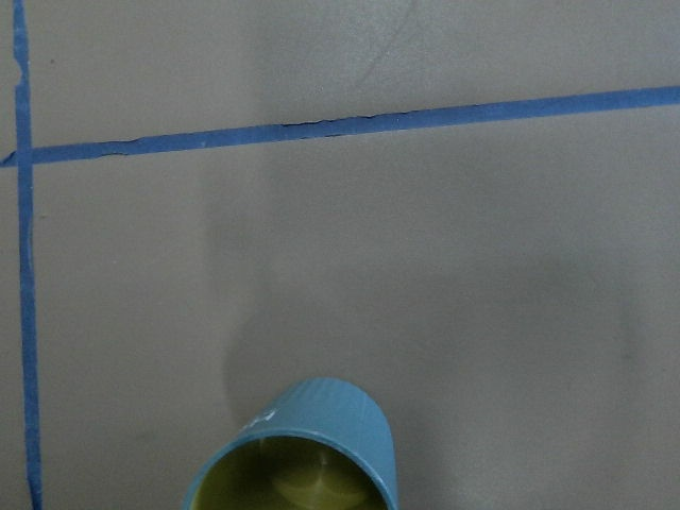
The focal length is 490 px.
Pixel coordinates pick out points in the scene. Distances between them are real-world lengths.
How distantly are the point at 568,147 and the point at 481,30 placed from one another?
0.266 ft

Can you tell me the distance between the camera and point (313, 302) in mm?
280

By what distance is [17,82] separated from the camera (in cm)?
30.1

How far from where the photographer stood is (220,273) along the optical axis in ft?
0.937

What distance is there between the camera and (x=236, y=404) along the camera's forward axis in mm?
283

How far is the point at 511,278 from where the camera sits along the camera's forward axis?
0.886 feet

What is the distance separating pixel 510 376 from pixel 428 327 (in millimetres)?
51

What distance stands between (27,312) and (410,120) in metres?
0.255

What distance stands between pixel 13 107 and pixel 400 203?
0.244 m

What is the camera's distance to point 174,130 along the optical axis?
290mm

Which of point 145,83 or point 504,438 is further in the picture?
point 145,83

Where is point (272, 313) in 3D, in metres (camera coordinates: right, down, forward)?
(-0.040, 0.035, 0.282)

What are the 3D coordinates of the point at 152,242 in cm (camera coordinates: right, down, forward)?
(-11.1, -0.6, 29.0)

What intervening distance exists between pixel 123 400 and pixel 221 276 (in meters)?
0.094

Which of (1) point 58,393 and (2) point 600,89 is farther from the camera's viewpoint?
(1) point 58,393

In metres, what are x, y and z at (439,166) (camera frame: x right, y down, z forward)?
(0.055, -0.049, 0.275)

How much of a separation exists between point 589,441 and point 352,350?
0.136 metres

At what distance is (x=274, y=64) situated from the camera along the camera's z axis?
0.936 ft

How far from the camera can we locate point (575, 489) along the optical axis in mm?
264

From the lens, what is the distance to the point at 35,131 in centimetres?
29.9

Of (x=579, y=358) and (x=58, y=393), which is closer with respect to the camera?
(x=579, y=358)
